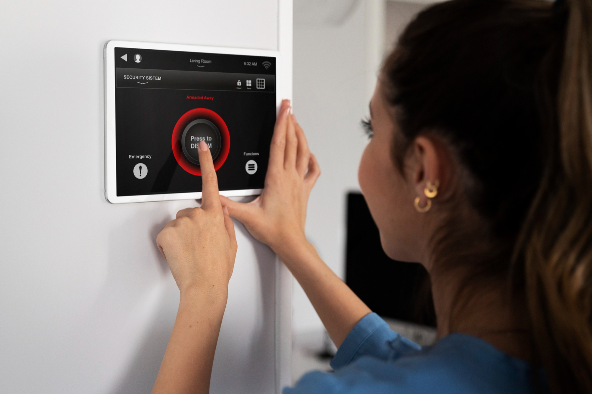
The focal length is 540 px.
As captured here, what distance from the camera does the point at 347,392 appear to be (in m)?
0.44

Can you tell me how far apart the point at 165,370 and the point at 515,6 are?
1.61 ft

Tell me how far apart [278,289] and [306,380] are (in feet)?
0.78

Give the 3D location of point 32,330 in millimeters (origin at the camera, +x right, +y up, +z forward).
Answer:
(-267, -136, 540)

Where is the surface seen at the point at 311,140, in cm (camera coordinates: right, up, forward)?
(7, 25, 241)

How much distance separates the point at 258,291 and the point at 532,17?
1.43 ft

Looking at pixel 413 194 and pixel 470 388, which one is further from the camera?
pixel 413 194

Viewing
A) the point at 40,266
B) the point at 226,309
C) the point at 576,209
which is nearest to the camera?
the point at 576,209

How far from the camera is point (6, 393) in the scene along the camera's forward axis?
533 millimetres

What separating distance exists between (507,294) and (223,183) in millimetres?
334

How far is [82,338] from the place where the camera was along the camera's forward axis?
0.57m

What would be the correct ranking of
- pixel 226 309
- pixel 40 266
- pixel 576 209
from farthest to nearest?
pixel 226 309, pixel 40 266, pixel 576 209

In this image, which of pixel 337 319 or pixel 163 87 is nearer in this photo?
pixel 163 87

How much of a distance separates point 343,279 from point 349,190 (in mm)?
416

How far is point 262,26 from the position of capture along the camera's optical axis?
64 centimetres

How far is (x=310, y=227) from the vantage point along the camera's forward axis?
96.2 inches

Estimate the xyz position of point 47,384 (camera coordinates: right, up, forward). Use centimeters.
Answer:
(-26, -19, 55)

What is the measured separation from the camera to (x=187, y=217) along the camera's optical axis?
0.60 metres

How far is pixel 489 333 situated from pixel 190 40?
43 cm

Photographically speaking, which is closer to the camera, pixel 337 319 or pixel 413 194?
pixel 413 194

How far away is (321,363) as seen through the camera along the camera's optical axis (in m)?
2.18

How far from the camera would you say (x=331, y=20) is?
173 centimetres

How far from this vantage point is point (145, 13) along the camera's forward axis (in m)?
0.57
